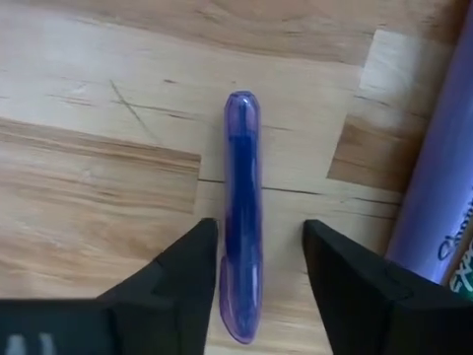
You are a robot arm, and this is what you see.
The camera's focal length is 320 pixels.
<question>Which way must the small purple marker at (240, 206) move to reach the thick purple marker at (465, 148), left or right?</question>
<answer>right</answer>
<question>Compared to the thick purple marker at (465, 148), which way vertically is the small purple marker at (240, 206) in the image, down or up?</question>
<answer>down</answer>
